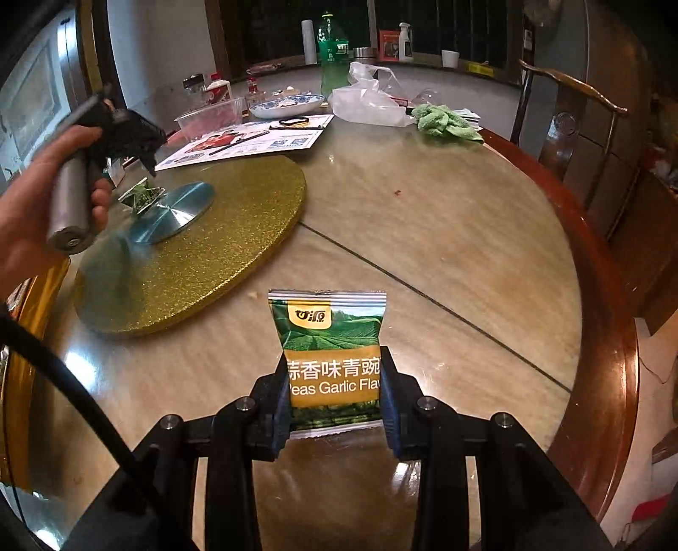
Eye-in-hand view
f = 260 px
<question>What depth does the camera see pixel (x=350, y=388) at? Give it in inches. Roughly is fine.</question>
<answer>That's 4 inches.</answer>
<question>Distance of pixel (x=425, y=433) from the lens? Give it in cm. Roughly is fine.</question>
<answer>That's 7 centimeters.</answer>
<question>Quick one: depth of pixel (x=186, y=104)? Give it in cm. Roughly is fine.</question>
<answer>The camera is 118 centimeters from pixel (x=186, y=104).</answer>
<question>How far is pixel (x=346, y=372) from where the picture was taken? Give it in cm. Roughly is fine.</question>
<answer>It's 10 centimeters away.</answer>
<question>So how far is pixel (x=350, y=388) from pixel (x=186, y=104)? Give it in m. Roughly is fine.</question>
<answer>Around 1.90 meters, point to point.</answer>
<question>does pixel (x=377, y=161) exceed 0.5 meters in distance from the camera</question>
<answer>No</answer>
